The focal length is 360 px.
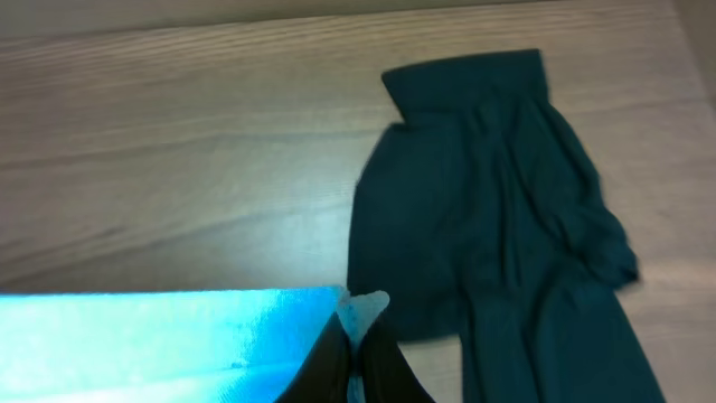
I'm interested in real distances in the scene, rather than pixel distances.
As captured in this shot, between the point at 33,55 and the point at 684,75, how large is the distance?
0.85 metres

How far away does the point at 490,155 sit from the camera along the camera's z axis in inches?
17.28

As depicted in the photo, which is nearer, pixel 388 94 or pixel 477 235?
pixel 477 235

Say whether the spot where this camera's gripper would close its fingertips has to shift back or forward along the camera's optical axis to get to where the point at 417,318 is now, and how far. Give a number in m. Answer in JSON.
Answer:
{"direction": "forward", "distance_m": 0.300}

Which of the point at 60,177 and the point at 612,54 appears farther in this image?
the point at 612,54

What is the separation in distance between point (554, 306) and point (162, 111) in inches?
19.93

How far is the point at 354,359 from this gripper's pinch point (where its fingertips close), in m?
0.02

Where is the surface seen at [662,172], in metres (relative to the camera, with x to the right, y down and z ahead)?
(0.387, -0.034, 0.451)

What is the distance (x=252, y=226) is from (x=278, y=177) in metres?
0.07

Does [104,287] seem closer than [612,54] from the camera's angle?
Yes

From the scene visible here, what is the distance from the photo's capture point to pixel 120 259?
0.40 meters

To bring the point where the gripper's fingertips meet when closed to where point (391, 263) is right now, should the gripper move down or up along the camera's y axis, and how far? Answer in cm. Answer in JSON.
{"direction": "down", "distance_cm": 3.7}

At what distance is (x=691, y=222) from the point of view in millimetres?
438

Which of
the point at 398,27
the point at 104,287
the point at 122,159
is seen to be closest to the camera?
the point at 104,287

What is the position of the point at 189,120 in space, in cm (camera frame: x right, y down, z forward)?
(-20.1, -9.7, 44.0)

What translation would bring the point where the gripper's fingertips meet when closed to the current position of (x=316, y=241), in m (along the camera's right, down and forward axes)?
(-0.044, 0.012, 0.320)

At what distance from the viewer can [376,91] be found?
0.46 meters

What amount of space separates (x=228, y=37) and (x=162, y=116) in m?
0.13

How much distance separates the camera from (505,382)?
37.6cm

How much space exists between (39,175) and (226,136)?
0.22 metres

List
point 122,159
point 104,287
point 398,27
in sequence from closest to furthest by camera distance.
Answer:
1. point 104,287
2. point 122,159
3. point 398,27

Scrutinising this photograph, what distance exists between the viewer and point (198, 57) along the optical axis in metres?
0.46

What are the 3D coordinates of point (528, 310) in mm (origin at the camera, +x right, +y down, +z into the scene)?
(189, 120, 392)

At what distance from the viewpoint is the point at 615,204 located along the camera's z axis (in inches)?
17.24

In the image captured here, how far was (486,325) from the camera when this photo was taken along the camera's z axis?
389 millimetres

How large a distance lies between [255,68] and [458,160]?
0.28m

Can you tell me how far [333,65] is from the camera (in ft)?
1.53
